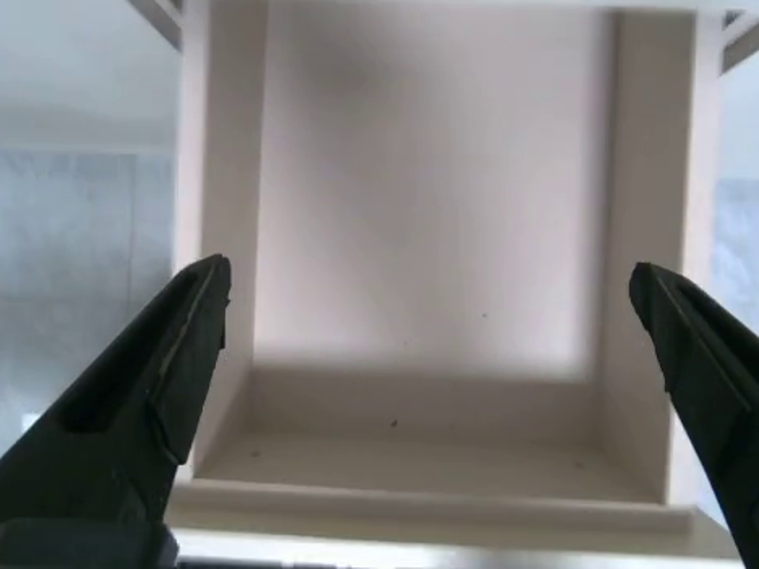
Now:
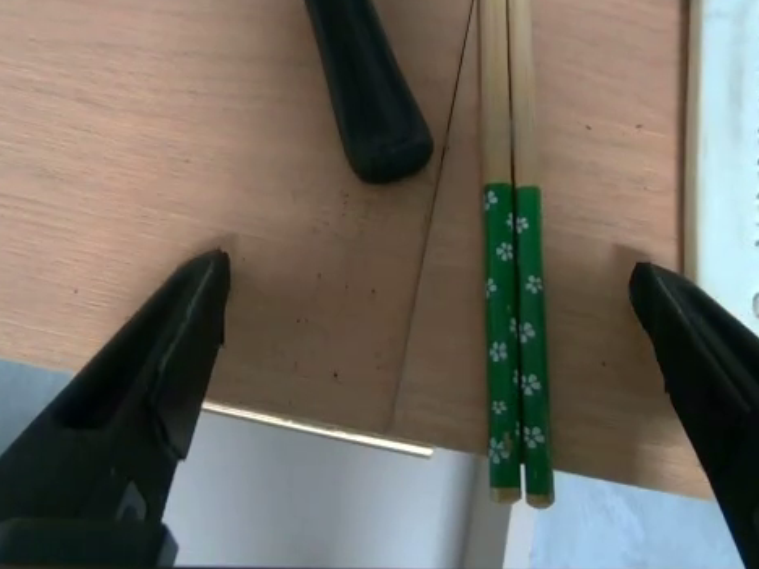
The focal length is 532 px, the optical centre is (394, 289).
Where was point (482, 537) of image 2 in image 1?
[630, 215]
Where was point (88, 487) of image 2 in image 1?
on the gripper
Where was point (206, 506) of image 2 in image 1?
[331, 241]
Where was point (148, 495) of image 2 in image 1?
on the gripper
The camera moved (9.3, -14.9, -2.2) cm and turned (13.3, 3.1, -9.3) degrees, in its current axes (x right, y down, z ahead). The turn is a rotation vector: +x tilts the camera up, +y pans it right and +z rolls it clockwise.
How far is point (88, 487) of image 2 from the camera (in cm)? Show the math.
Match in image 1: it moves with the camera, so can't triangulate
Depth ≈ 6.6 cm
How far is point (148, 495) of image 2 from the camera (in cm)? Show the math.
Match in image 1: it moves with the camera, so can't triangulate
Depth ≈ 8.1 cm
